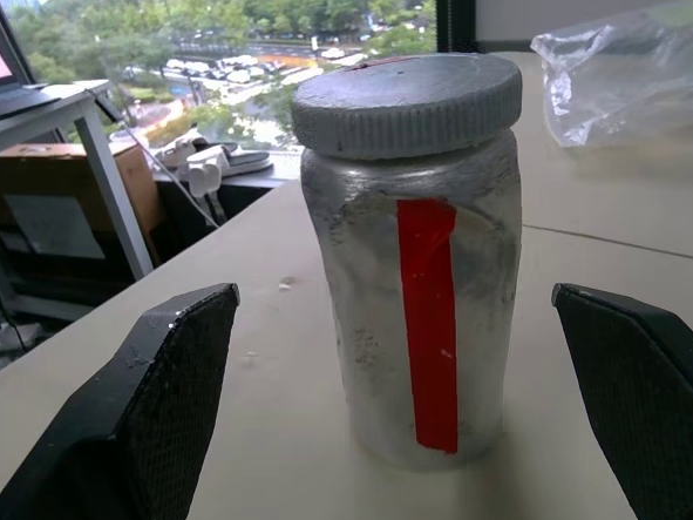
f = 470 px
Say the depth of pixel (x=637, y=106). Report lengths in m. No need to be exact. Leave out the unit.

0.28

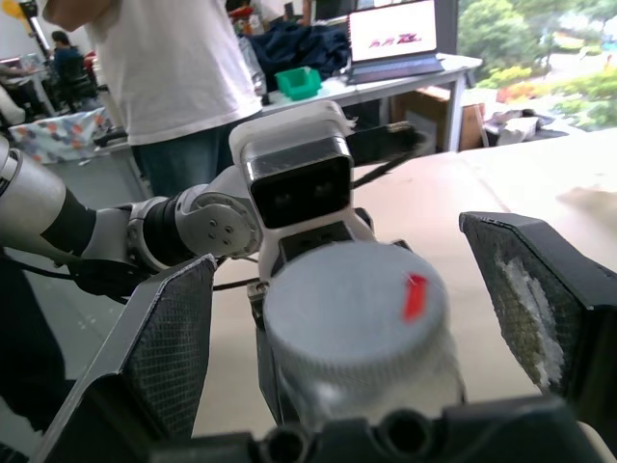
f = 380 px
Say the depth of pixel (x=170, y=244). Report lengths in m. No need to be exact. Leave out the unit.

0.29

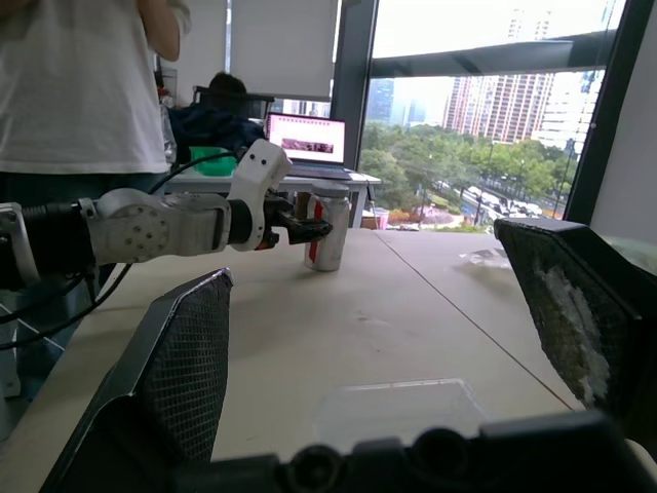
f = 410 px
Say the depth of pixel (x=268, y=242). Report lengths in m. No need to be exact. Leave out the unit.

0.44

